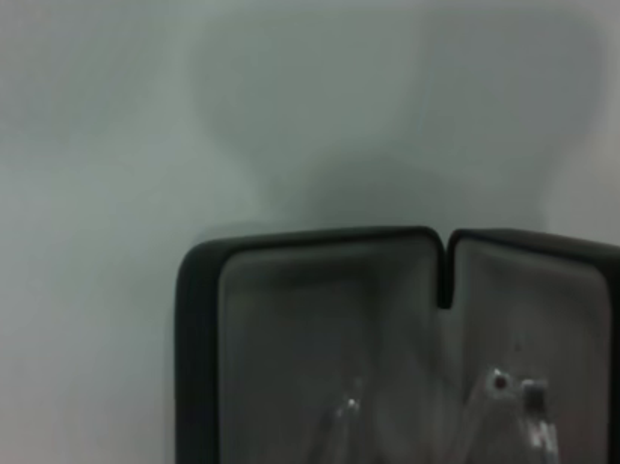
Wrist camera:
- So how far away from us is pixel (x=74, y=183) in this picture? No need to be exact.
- 20 cm
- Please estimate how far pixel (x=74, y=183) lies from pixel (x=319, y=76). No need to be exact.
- 6 cm
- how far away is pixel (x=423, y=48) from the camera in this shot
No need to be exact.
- 23 cm
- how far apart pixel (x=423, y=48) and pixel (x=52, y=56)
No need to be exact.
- 9 cm
